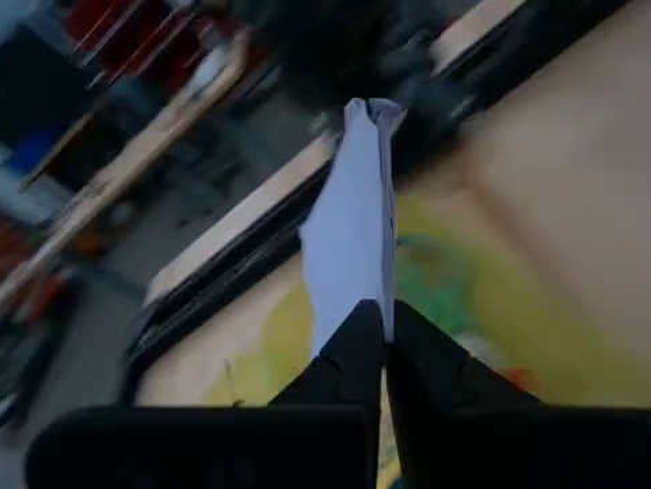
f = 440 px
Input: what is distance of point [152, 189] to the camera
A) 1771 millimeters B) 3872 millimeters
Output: B)
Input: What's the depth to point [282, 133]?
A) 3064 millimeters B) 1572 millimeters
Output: A)
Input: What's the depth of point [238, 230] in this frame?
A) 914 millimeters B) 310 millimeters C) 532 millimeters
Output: C)
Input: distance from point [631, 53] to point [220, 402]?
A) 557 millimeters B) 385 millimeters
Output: B)
